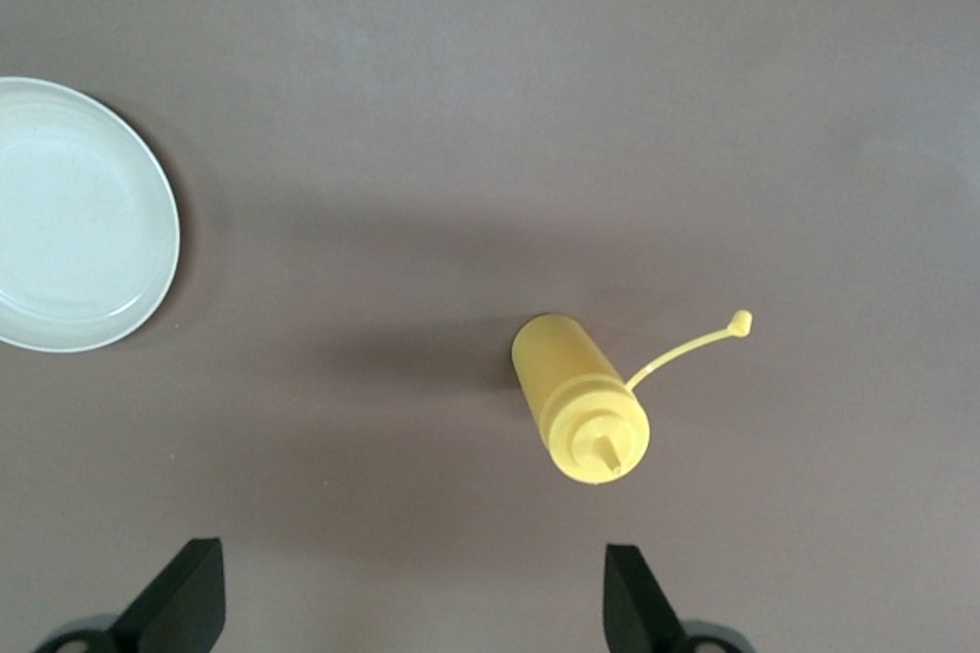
Centering the tool tip on the yellow squeeze bottle near column 589, row 417 calls for a sideways translation of 0.088 metres right.
In the gripper's forward direction, the gap from the tips to the yellow squeeze bottle near column 589, row 417 measures 0.216 metres.
